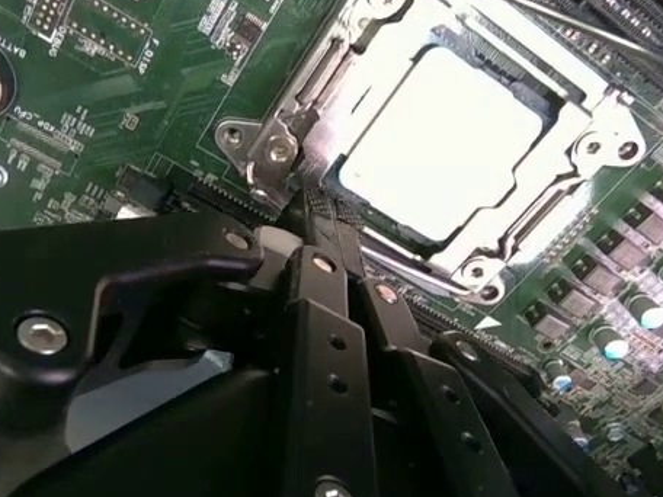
### Given the cpu cover at pixel <375, 32> and the point at <298, 282>, return the one farther from the camera.
the cpu cover at pixel <375, 32>

### How much distance separates the camera from the point at <557, 153>?
~0.159 m

### The point at <418, 240> and the thin lever at pixel <544, 13>: which one is nearer to the camera?
the thin lever at pixel <544, 13>

### Can you tell how far the point at <259, 44> is from the camera?
~0.145 m

